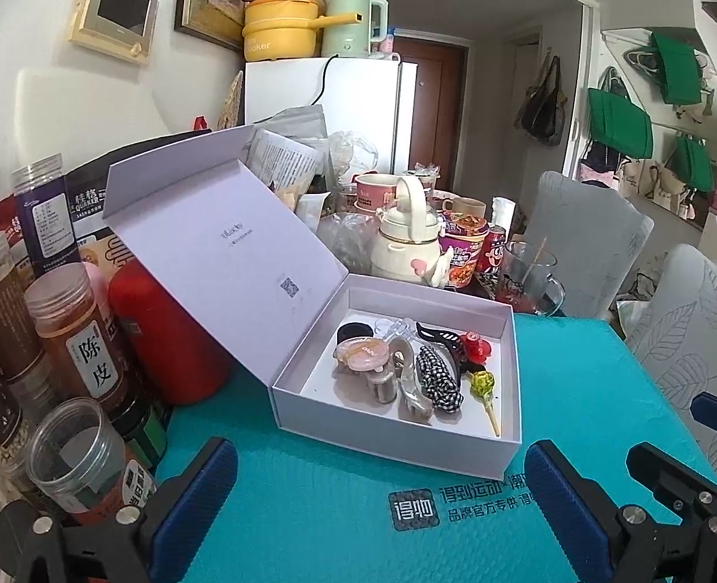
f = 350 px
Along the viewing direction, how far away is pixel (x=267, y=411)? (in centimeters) approximately 33.5 cm
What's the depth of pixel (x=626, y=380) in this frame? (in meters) approximately 0.365 m
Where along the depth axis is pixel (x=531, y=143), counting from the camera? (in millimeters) approximately 2155 mm
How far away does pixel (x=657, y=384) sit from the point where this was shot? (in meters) approximately 0.426 m
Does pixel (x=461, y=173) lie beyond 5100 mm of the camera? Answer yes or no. no
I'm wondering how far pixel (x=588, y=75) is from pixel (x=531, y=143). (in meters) approximately 0.834 m
